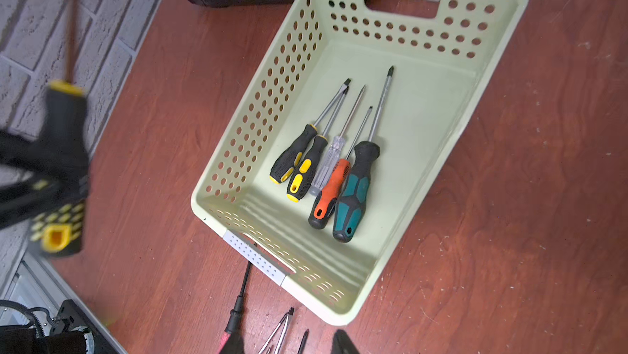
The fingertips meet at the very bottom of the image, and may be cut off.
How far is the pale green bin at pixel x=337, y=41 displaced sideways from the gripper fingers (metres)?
0.061 meters right.
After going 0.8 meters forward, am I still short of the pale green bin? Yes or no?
No.
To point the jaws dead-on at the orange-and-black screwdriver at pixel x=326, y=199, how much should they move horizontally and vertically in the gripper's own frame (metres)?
0.037 meters right, then 0.027 meters down.
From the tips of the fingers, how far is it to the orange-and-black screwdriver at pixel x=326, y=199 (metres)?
Roughly 0.198 meters.
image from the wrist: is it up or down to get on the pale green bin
Up.
